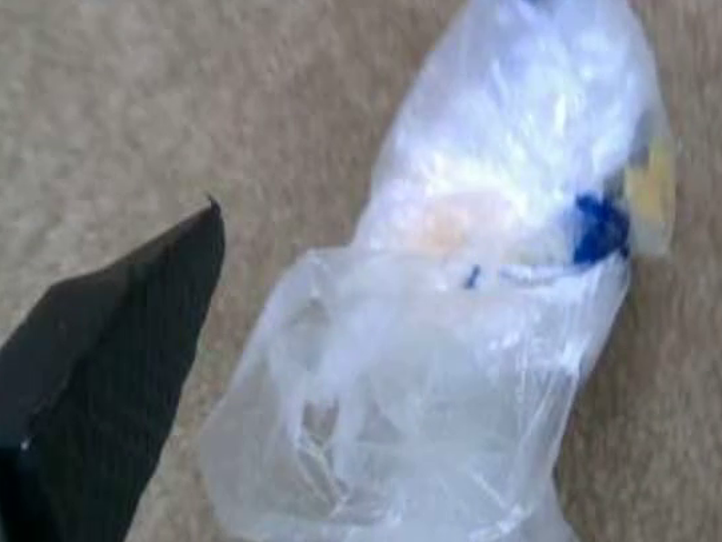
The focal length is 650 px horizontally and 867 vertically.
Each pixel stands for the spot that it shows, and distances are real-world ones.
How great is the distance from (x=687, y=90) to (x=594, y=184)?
74 millimetres

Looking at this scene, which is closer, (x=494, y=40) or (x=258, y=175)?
(x=494, y=40)

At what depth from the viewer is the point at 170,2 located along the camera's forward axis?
0.229 meters

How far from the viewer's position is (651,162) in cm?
13.3

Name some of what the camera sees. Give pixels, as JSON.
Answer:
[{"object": "crumpled clear plastic bag", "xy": [463, 339]}]

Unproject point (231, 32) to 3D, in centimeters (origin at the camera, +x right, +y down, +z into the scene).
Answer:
(-4.3, -6.1, 22.0)

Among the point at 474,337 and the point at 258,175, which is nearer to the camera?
the point at 474,337

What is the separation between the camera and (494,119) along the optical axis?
0.136 meters

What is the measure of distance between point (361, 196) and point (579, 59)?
8.3 centimetres

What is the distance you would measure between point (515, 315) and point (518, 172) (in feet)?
0.081

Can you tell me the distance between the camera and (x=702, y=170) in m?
0.172

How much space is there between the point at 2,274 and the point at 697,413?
0.222 metres

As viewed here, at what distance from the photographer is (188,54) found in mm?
224

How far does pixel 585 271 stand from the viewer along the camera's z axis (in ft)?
0.396

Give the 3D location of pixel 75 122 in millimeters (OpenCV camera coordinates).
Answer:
(-97, -39, 232)

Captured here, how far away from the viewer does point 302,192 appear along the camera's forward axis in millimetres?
205

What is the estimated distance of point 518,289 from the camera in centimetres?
12.0

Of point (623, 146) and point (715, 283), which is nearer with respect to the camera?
point (623, 146)
